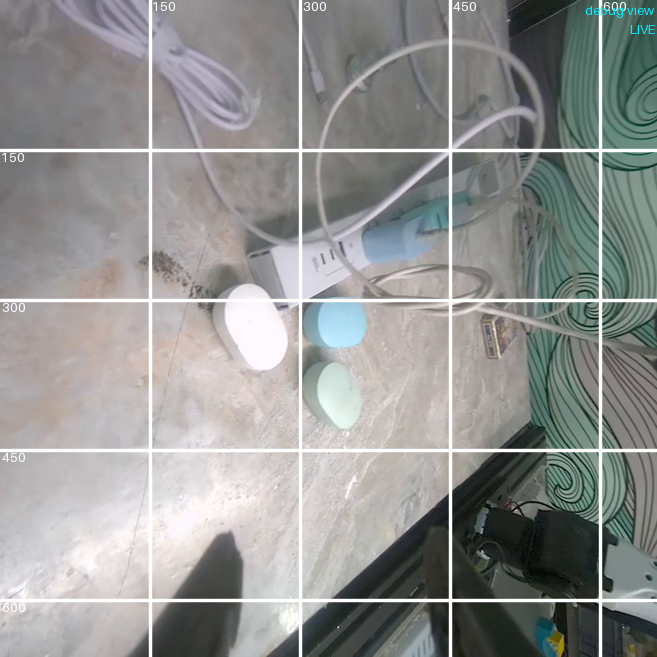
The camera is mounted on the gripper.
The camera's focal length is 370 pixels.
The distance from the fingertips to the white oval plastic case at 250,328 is 17 centimeters.
